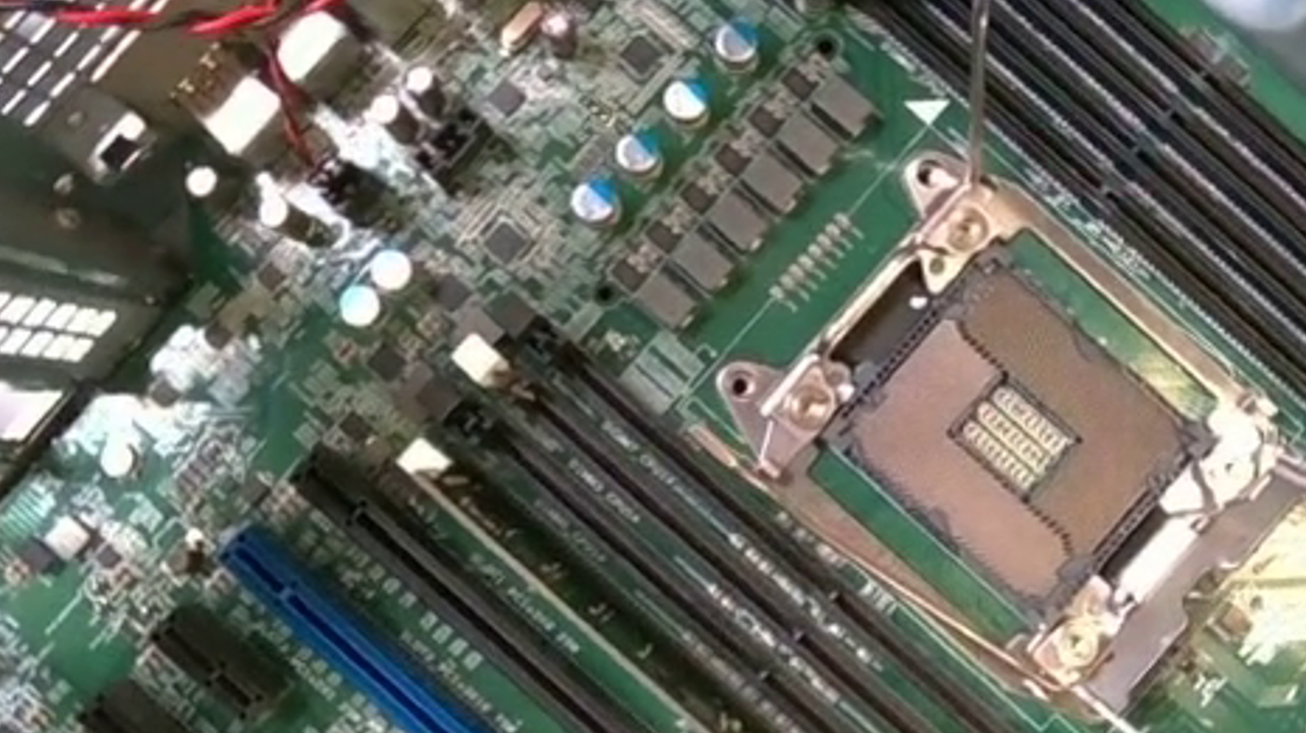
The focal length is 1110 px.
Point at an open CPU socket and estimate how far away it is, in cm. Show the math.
Position in the image: (1006, 414)
Opposite edges: (905, 342), (1127, 532)
Apparent size = √((1127 − 905)² + (532 − 342)²) = 292 px
Physical size ≈ 5.8 cm
Distance = focal length × physical size / apparent size = 1110 × 5.8 / 292 = 22.0 cm
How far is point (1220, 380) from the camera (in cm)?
22.0
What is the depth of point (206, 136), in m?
0.215
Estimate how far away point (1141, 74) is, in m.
0.217
